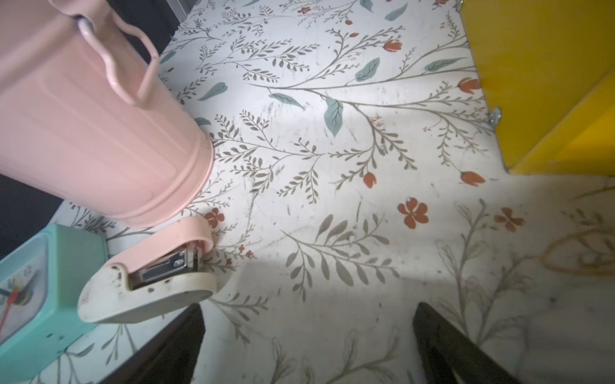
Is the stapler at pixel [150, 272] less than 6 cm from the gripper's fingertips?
nope

